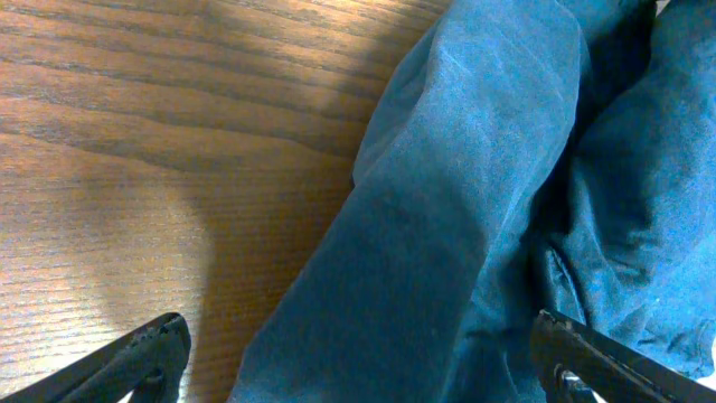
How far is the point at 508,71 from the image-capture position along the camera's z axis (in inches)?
6.27

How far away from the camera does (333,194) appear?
18.4 cm

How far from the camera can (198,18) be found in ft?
0.533

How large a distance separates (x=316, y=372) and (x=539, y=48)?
7.05 inches

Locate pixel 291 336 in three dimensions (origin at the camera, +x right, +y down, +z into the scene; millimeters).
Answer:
(-19, 36, 98)

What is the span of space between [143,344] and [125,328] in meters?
0.086

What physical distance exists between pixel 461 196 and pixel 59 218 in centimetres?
15.0

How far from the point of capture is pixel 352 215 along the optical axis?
10.6cm

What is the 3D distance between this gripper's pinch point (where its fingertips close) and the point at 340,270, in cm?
1.7

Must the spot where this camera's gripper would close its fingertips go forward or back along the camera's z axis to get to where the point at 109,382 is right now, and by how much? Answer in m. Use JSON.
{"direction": "back", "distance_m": 0.028}

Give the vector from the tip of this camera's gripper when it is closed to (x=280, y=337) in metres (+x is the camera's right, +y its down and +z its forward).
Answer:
(-0.021, 0.003, 0.003)

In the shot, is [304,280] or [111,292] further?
[111,292]

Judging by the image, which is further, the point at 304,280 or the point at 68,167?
the point at 68,167

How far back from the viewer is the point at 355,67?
0.192 m

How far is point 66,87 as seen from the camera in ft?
0.465

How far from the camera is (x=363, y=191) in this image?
10.7 centimetres

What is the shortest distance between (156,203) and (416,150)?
11.1cm

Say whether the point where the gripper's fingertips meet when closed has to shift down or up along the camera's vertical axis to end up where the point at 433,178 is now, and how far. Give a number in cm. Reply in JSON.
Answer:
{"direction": "up", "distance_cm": 4.1}

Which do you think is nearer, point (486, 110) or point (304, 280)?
point (304, 280)

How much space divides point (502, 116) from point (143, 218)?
0.500 ft

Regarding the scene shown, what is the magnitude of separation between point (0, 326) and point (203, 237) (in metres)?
0.073

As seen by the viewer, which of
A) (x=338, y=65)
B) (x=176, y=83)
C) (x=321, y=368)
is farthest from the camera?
(x=338, y=65)

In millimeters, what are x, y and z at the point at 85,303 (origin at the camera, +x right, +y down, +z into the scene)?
(-107, 40, 140)

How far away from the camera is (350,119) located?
19.0 cm

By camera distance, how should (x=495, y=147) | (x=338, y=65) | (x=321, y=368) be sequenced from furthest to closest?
(x=338, y=65) → (x=495, y=147) → (x=321, y=368)

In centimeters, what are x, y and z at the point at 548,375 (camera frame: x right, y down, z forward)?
(4.5, 4.1, 8.6)

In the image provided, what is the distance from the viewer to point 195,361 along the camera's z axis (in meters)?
0.154
